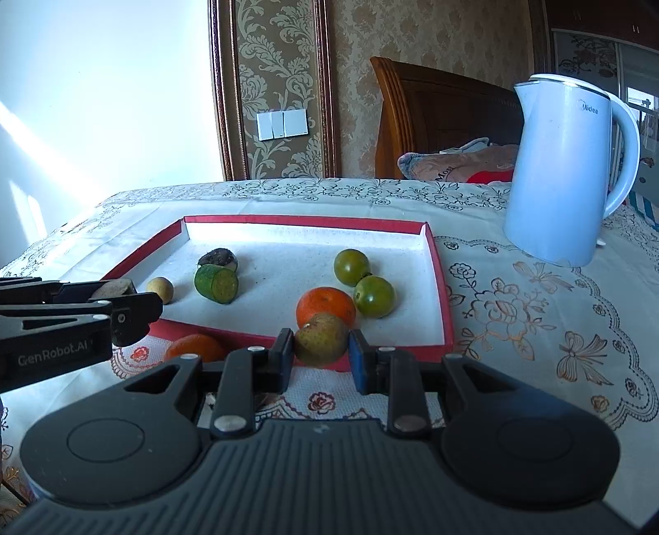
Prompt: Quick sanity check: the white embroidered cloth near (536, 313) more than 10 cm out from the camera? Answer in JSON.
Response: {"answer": true}

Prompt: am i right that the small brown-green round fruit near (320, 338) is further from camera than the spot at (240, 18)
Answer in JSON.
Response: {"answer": false}

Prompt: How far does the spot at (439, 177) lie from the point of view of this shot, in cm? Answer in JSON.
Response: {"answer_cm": 96}

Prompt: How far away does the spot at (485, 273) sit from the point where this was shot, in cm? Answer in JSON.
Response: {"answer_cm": 29}

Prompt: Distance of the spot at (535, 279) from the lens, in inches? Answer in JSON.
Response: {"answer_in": 11}

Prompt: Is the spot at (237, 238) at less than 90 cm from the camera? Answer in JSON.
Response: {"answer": true}

